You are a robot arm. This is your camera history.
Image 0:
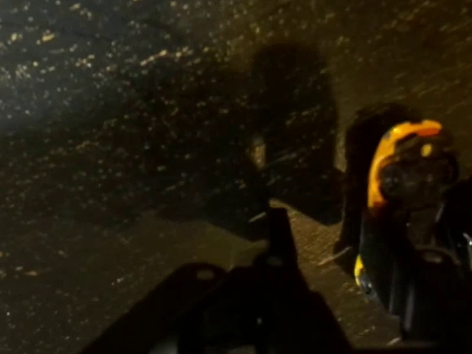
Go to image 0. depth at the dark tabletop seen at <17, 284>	16.3 cm.
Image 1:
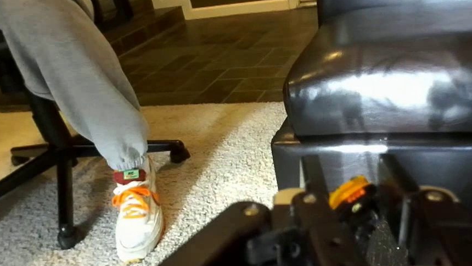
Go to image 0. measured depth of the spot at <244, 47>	15.5 cm.
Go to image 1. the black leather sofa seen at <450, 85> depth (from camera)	57.0 cm.
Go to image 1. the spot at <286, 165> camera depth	73.0 cm.
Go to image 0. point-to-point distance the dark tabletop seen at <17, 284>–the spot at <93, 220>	3.4 cm.
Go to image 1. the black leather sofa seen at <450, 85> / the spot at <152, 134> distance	114.4 cm.
